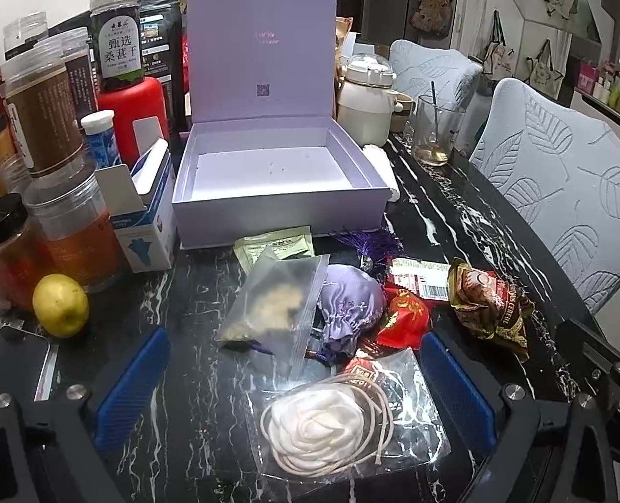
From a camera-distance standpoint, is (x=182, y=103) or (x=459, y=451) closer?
(x=459, y=451)

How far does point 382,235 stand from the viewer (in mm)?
322

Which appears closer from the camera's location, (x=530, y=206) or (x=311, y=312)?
(x=311, y=312)

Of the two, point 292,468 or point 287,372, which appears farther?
point 287,372

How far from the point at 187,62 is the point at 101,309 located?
356 millimetres

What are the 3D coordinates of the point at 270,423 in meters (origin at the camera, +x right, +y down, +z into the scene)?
(-0.024, 0.113, 0.173)

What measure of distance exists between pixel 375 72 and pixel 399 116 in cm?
17.7

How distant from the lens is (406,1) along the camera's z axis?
7.255ft

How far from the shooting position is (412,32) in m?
2.302

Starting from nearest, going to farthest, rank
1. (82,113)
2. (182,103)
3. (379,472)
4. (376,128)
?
1. (379,472)
2. (82,113)
3. (182,103)
4. (376,128)

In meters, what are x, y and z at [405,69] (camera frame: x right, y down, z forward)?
(0.317, -0.578, 0.804)

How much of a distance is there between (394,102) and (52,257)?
0.518 metres

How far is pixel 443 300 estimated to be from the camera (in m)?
0.263

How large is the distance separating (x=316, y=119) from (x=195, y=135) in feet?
0.639

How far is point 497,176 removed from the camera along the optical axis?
1.651 ft

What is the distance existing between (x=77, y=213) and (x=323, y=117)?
38.7 centimetres

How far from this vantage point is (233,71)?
375 millimetres

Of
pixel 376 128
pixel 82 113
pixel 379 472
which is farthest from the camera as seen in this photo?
pixel 376 128

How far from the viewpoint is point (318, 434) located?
0.165 metres

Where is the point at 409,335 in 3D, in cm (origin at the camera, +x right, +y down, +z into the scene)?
(7.6, 6.4, 21.4)

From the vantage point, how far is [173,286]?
0.854ft

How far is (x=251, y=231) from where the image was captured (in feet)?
0.985

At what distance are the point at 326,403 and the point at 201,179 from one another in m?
0.331
